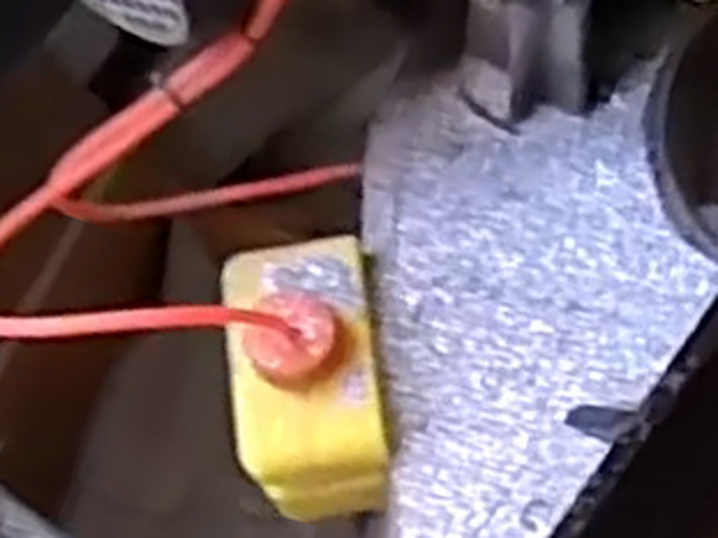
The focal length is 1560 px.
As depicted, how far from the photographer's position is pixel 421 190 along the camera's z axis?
2.274 feet

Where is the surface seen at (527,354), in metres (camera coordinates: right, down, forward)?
(0.071, 0.036, 0.650)

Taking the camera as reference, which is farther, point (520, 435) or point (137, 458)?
point (137, 458)

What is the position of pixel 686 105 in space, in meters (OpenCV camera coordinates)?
(0.146, -0.073, 0.687)

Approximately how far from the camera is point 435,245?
2.239 ft

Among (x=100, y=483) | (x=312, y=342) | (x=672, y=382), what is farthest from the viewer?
(x=100, y=483)

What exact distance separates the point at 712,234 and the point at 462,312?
11.1 cm

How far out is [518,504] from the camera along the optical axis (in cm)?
62.4

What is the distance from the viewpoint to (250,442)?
644mm

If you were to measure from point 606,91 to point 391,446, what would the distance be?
183 mm

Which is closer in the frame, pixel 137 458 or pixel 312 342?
pixel 312 342

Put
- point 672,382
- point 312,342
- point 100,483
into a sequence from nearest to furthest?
point 672,382
point 312,342
point 100,483

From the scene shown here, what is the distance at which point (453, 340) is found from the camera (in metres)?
0.662

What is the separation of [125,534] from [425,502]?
0.646 meters

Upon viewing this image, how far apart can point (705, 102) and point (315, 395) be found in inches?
8.66

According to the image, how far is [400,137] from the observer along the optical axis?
0.709 m

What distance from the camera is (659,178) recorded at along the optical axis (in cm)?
63.9

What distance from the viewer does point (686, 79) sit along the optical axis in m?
0.683

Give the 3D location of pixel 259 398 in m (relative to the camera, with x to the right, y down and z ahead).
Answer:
(-0.040, 0.053, 0.640)

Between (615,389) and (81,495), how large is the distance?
696mm

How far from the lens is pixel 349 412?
2.076 feet

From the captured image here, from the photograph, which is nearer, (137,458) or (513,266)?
(513,266)

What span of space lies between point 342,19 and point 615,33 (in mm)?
708
